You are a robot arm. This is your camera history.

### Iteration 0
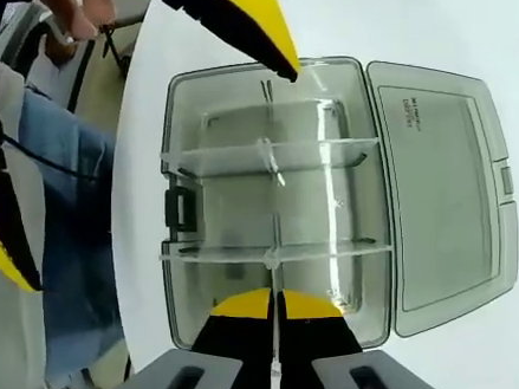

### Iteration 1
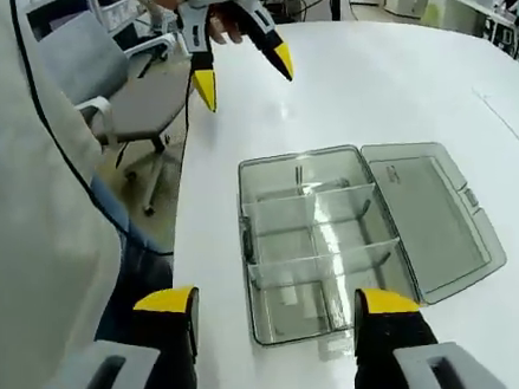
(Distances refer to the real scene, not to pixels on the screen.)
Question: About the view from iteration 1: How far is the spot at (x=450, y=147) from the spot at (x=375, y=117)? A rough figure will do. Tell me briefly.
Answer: Estimated: 12 centimetres.

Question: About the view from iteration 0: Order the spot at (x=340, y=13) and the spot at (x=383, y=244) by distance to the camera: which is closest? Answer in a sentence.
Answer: The spot at (x=383, y=244) is nearer.

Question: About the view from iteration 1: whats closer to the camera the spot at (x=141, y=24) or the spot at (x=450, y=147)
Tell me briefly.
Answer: Should be the spot at (x=450, y=147).

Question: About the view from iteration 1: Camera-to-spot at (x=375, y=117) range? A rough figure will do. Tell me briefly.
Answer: About 32 centimetres from the camera.

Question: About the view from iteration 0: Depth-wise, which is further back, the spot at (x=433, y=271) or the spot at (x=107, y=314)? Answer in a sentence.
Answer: The spot at (x=107, y=314) is further.

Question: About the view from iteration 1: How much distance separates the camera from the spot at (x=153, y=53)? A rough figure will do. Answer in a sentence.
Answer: The spot at (x=153, y=53) sits about 265 centimetres away.

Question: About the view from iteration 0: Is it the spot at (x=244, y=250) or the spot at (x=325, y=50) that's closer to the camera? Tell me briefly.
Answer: the spot at (x=244, y=250)

